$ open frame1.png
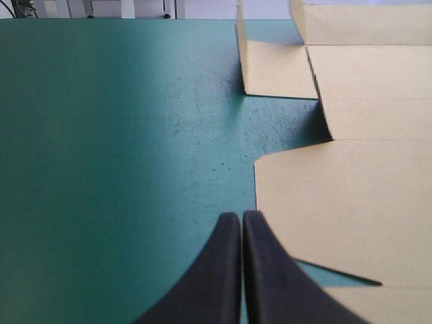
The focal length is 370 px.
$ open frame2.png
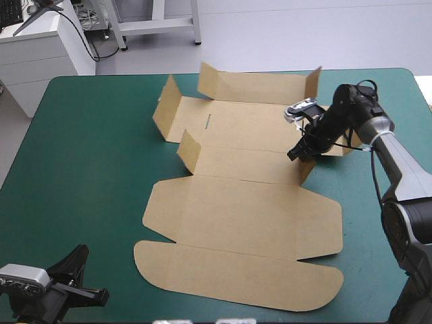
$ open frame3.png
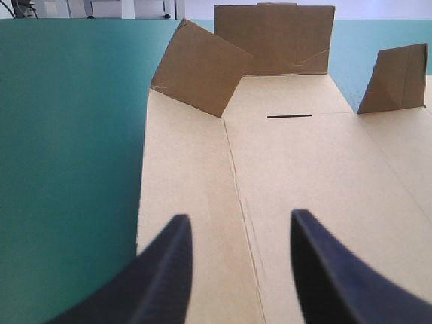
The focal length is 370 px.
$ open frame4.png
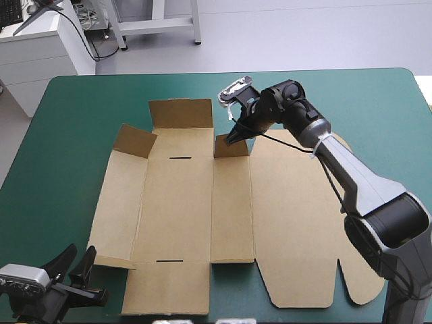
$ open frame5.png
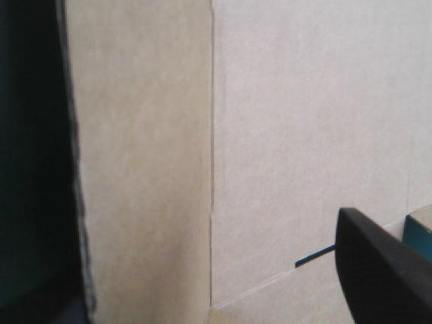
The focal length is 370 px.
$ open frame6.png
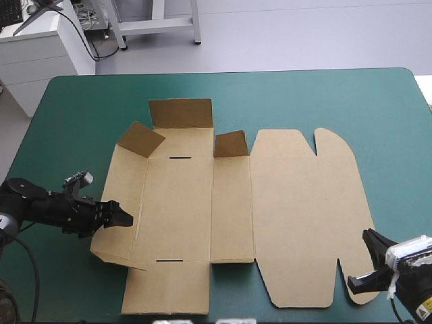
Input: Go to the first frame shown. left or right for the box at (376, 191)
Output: right
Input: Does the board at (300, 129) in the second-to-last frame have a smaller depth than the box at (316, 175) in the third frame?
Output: yes
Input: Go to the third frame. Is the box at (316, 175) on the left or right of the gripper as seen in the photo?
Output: right
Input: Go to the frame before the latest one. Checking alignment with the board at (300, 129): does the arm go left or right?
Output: right
